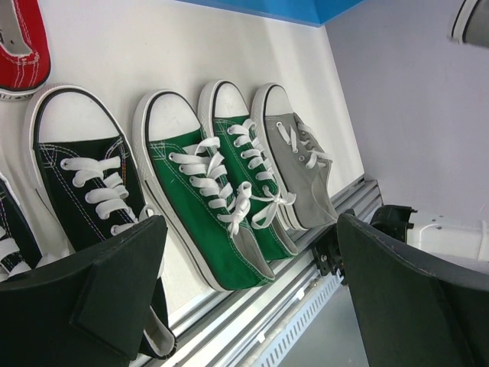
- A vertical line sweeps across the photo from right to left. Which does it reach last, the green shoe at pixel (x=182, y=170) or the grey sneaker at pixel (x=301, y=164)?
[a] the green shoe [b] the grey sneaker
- [a] the green shoe
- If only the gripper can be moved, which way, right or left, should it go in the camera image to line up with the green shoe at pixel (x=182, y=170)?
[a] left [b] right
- [a] left
